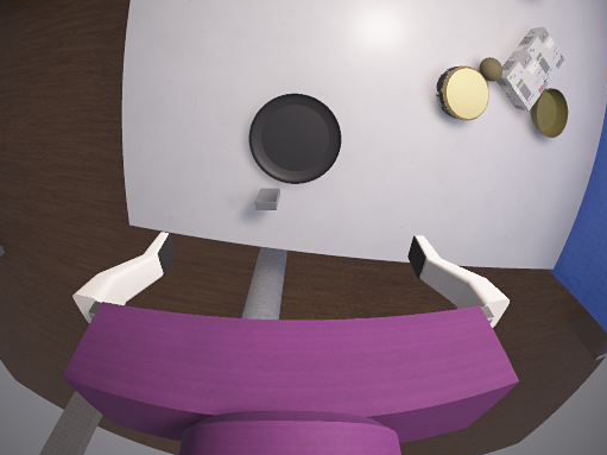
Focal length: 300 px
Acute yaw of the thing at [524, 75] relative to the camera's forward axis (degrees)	37 degrees
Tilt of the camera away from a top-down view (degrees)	27 degrees
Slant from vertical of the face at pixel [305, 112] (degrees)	89 degrees
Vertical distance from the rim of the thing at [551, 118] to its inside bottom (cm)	2.6 cm
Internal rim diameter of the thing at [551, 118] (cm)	8.9 cm
